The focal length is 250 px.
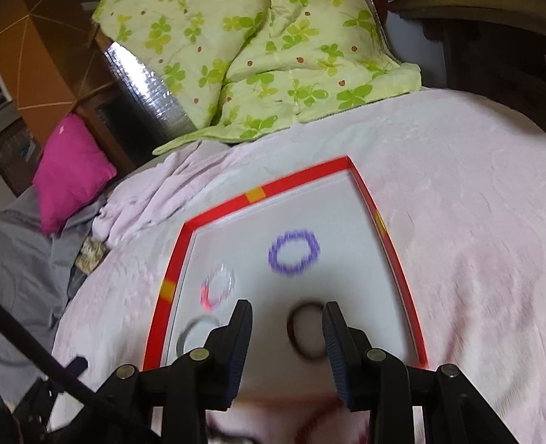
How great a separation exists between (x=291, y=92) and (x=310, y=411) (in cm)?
70.8

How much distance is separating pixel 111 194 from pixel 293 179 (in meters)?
0.659

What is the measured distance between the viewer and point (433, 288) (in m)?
0.178

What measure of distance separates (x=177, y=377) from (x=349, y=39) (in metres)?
0.829

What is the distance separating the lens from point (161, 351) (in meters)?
0.242

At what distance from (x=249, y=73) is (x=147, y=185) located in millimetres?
454

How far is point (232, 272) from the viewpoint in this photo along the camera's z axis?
28.7 centimetres

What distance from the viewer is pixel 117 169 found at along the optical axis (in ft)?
2.648

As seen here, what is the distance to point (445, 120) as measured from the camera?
337 millimetres

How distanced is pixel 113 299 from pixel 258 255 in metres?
0.323

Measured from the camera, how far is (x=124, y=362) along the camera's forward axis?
0.880ft

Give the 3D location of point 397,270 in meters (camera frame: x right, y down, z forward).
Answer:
(0.101, 0.039, 0.185)

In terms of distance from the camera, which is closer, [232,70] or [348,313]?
[348,313]

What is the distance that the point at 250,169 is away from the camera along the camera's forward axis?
496 mm

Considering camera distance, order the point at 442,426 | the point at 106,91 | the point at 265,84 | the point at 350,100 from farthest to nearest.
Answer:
the point at 106,91 → the point at 265,84 → the point at 350,100 → the point at 442,426

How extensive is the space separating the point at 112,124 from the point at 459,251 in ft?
3.669

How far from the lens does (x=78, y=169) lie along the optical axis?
64.5 centimetres

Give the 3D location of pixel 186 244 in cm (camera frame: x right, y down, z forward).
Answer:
(-13.1, 3.2, 36.2)

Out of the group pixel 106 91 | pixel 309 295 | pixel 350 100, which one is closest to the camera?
pixel 309 295

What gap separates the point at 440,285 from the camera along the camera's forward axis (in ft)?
0.581

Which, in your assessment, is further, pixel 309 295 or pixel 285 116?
pixel 285 116

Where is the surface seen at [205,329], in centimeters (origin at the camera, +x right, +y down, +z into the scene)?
(-7.3, 11.3, 24.6)

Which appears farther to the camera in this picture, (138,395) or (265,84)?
(265,84)
